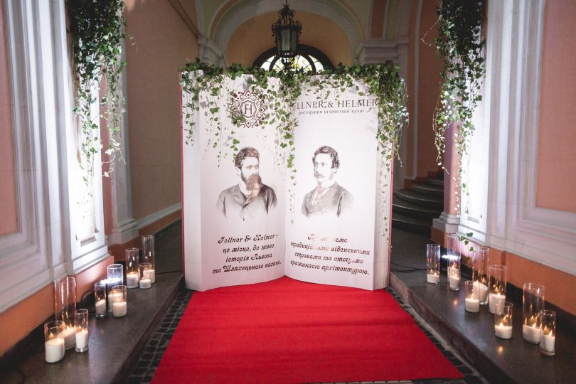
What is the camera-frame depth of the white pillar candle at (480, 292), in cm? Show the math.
Opposite edges: (478, 281), (482, 305)
Real span across the line of sight: about 21.1 cm
Span in the image = sqrt((482 - 478)^2 + (305 - 281)^2) = 24 px
Focal length: about 380 px
Distance from the camera = focal length * real span / span in the image = 380 * 21.1 / 24 = 334.1 cm
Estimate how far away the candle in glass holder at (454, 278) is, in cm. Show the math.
Opposite edges: (453, 267), (453, 290)
Real span across the line of sight: about 22.2 cm
Span in the image = 290 - 267 = 23 px
Distance from the camera = focal length * real span / span in the image = 380 * 22.2 / 23 = 366.8 cm
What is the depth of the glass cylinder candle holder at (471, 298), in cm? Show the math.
Opposite edges: (471, 281), (471, 312)
Real span across the line of sight: about 25.8 cm
Span in the image = 312 - 281 = 31 px
Distance from the camera = focal length * real span / span in the image = 380 * 25.8 / 31 = 316.3 cm
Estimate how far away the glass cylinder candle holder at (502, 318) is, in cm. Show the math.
Opposite edges: (505, 301), (504, 339)
Real span across the line of sight: about 26.6 cm
Span in the image = sqrt((505 - 504)^2 + (339 - 301)^2) = 38 px
Distance from the camera = focal length * real span / span in the image = 380 * 26.6 / 38 = 266.0 cm
